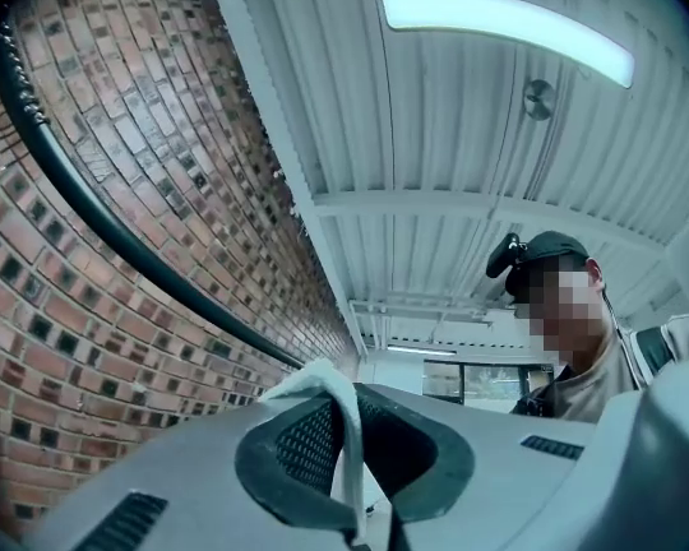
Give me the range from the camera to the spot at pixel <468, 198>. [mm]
Roughly 1273 millimeters.
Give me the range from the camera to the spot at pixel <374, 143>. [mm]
Roughly 1212 millimeters.
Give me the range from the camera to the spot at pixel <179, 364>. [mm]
Roughly 468 millimeters.
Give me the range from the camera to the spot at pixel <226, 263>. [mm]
Roughly 689 millimeters.
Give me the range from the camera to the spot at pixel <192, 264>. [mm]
Roughly 541 millimeters.
